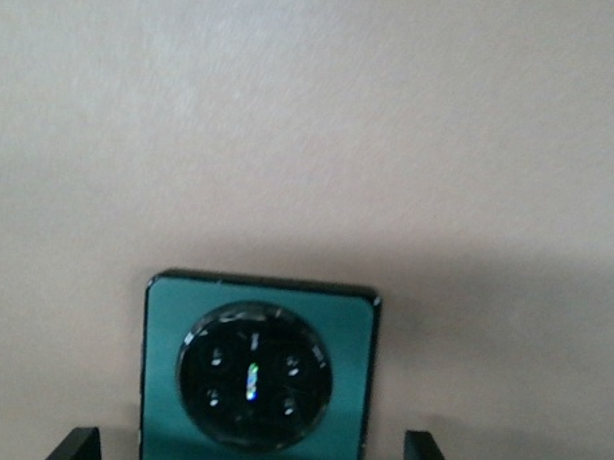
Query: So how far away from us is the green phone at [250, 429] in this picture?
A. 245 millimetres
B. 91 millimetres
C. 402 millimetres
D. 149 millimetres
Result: D.
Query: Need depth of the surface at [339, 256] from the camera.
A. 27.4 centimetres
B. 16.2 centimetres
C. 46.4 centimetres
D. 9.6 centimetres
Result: B.
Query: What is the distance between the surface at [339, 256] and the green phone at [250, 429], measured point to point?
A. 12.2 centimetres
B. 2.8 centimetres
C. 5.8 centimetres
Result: C.
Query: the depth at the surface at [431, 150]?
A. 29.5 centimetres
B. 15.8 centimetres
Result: B.
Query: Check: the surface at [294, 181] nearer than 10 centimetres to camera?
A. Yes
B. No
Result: B.
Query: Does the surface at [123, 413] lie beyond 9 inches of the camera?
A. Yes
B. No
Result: B.
